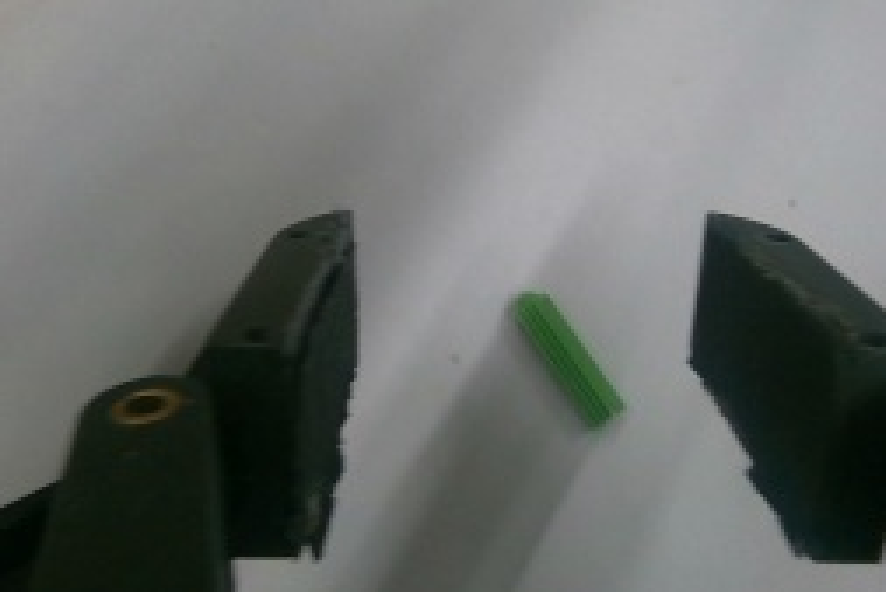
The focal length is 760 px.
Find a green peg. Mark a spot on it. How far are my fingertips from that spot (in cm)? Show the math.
Where the fingertips would meet: at (527, 275), depth ≈ 11.4 cm
Green peg: at (569, 359), depth ≈ 13.4 cm
Ahead = object depth − fingertip depth = 13.4 − 11.4 = 2.0 cm
Right of the fingertips ≈ 0.9 cm
Down from the fingertips ≈ 1.6 cm
Straight-line distance = √(ahead² + right² + down²) = √(2.0² + 0.9² + 1.6²) = 2.7 cm
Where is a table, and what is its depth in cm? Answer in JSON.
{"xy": [807, 15], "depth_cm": 16.9}
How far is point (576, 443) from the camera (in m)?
0.132
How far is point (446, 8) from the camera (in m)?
0.163
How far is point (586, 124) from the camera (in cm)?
15.5
